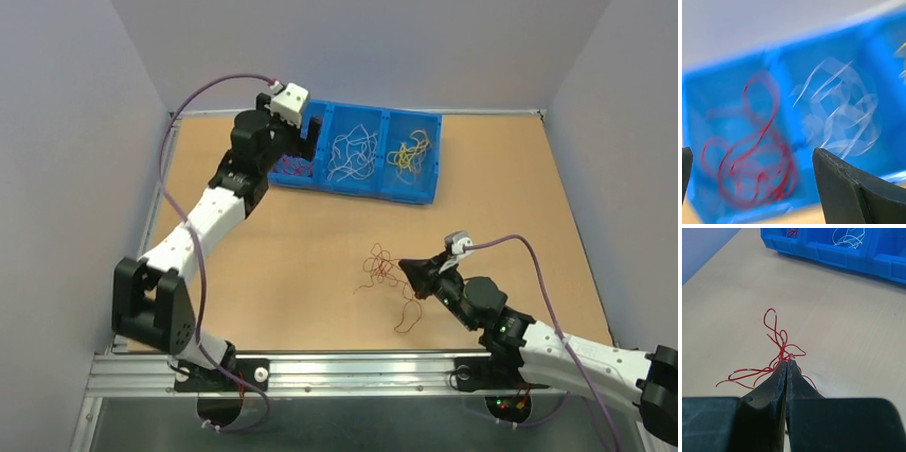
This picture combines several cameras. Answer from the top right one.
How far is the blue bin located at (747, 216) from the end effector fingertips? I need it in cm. 20.6 cm.
